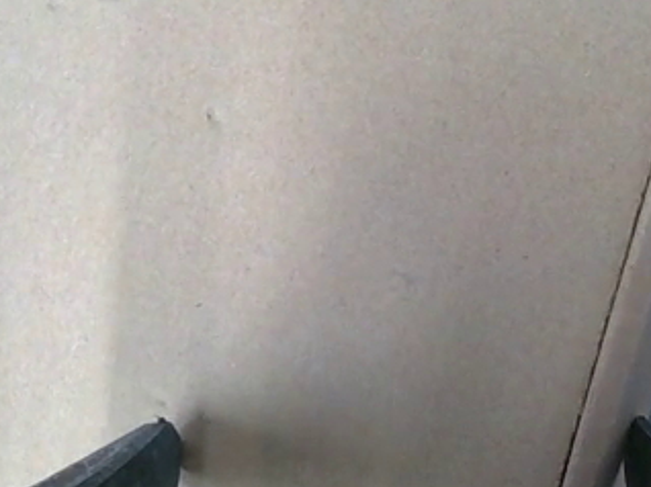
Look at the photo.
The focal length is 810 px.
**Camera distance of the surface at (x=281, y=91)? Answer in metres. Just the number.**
0.146

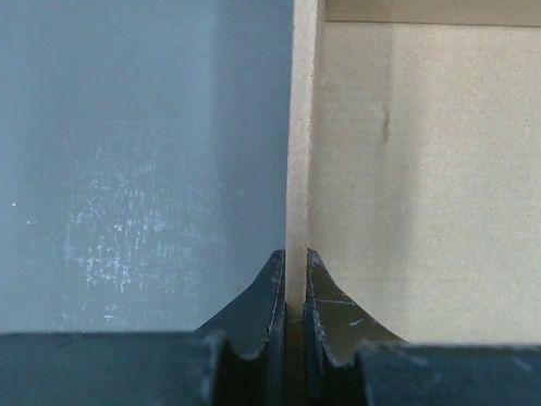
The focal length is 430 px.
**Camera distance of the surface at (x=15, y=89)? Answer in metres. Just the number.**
0.168

